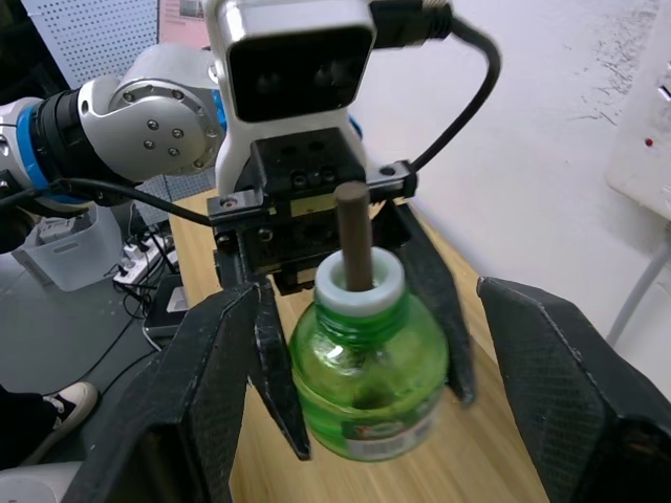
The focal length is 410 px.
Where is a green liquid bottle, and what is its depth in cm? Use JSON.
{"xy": [369, 350], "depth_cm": 10.1}
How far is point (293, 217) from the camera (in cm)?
14.5
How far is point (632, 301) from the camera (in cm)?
30.4
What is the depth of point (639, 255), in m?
0.287
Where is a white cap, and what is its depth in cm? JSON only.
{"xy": [358, 304], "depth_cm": 9.6}
